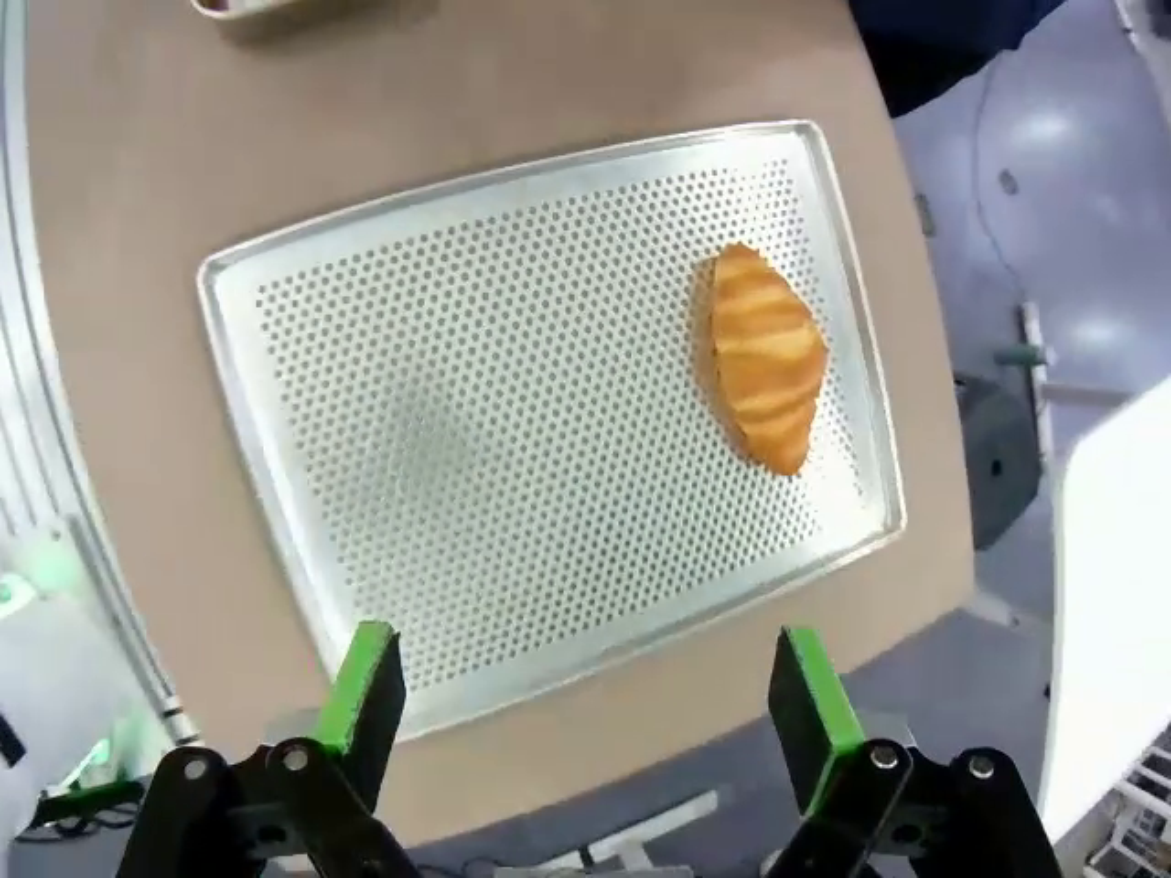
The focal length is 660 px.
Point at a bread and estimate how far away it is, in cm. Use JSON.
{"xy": [771, 346], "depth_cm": 36.8}
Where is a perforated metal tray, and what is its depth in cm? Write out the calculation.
Location: (494, 465)
Edges: (495, 172), (640, 648)
Span in pixels = √((640 − 495)² + (648 − 172)²) = 498 px
Physical span ≈ 30.6 cm
Distance from the camera = focal length × physical span ÷ span in pixels = 660 × 30.6 ÷ 498 = 40.6 cm
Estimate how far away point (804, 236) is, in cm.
41.8
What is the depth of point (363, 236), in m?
0.345
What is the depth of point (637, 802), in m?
1.465
